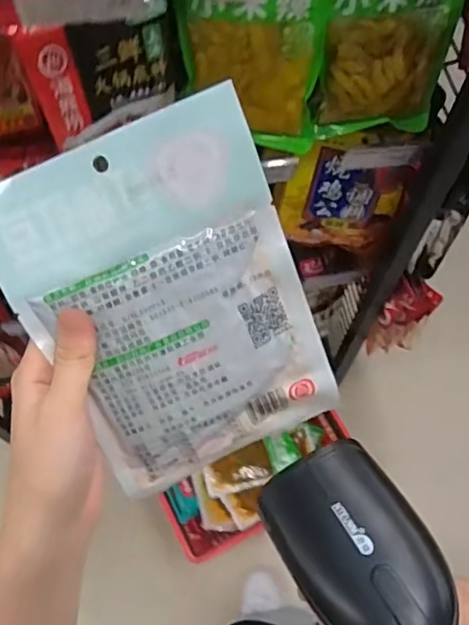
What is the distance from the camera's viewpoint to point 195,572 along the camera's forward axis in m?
1.226

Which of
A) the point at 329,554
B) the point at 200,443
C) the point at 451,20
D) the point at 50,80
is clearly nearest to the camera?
the point at 329,554

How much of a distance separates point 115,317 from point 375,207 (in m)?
0.644

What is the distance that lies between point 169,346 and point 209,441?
0.227 ft

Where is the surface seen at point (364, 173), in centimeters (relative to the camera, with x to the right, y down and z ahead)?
(17.9, -19.2, 80.1)

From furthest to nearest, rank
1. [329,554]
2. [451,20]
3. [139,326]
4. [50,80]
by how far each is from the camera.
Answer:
1. [451,20]
2. [50,80]
3. [139,326]
4. [329,554]

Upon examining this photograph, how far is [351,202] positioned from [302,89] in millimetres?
243

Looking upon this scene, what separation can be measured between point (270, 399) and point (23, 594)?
0.165 meters

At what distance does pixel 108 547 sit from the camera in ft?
4.039

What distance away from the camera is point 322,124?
696mm

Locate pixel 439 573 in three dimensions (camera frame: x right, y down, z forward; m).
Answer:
(0.092, 0.117, 0.252)

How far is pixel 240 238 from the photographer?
0.295m

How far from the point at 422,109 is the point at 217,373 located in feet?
1.763

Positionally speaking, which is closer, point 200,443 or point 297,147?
point 200,443

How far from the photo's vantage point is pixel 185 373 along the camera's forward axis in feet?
1.017

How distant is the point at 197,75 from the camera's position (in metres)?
0.637

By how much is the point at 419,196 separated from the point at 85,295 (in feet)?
1.896

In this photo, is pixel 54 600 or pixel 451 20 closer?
pixel 54 600

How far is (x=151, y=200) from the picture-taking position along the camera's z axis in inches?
11.07

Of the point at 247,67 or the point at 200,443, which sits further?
the point at 247,67

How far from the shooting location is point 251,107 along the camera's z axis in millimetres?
664

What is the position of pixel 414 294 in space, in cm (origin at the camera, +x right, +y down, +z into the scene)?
(31.1, -3.0, 99.3)

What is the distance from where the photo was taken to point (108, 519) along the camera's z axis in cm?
123.9
